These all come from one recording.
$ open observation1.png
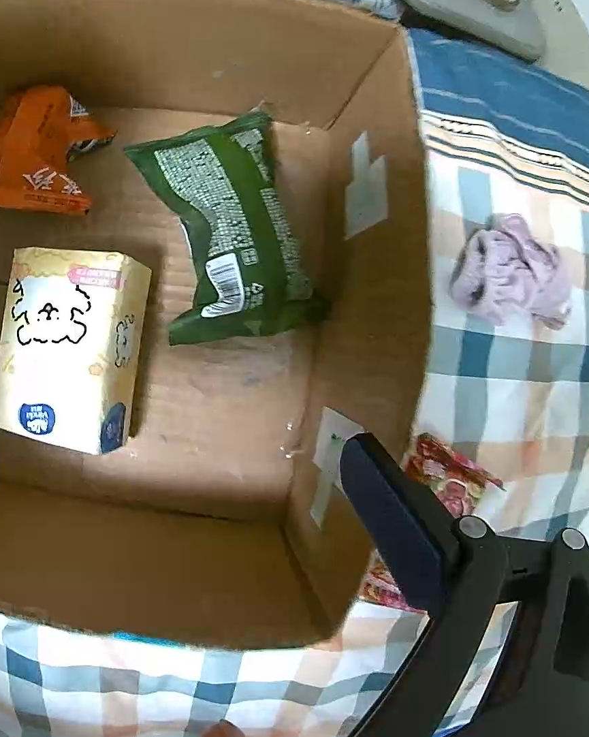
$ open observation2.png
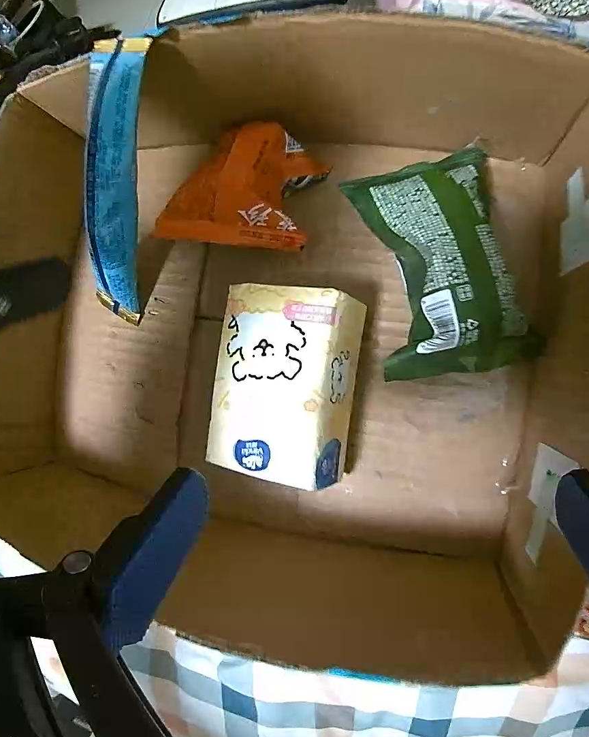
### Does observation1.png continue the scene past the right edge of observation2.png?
yes

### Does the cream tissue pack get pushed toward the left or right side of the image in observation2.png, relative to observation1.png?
right

